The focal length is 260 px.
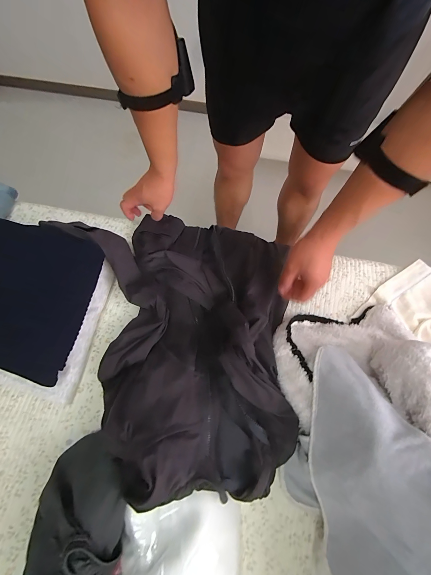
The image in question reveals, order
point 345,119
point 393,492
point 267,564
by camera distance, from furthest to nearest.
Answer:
point 345,119
point 267,564
point 393,492

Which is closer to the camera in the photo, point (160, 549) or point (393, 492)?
point (393, 492)

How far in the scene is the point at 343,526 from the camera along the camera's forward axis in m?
0.348

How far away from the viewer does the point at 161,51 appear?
32.8 cm

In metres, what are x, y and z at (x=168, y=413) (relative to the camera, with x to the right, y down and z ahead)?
(-0.071, 0.189, 0.384)

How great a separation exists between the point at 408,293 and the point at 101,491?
0.648 metres

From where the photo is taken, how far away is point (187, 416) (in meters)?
0.392

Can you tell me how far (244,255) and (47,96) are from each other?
6.260 ft

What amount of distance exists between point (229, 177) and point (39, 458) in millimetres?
751

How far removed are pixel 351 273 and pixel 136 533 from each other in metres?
0.584

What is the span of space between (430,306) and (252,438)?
1.445 ft

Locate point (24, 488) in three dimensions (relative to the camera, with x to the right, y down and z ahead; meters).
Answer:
(-0.317, 0.332, 0.423)

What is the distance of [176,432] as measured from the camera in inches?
14.72

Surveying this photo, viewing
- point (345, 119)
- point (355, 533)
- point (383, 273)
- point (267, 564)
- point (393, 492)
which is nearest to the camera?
point (393, 492)

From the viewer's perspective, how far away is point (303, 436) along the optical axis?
0.391 metres

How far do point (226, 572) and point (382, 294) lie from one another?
52.9cm

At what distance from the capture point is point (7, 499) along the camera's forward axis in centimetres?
42.0

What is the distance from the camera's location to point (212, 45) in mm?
469

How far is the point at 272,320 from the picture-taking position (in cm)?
49.7

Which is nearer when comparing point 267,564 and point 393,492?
point 393,492

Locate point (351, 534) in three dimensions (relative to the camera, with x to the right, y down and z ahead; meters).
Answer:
(0.179, 0.324, 0.336)

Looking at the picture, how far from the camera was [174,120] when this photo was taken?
0.418 metres

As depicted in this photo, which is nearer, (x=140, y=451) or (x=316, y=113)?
(x=140, y=451)
